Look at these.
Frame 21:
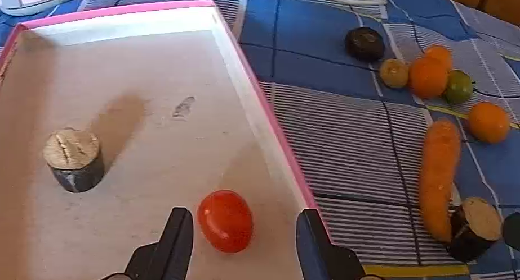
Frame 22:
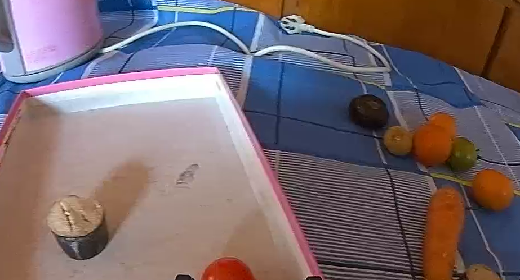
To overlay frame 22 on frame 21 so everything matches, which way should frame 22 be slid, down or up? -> up
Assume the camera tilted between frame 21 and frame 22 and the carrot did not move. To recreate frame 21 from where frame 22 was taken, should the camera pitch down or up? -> down
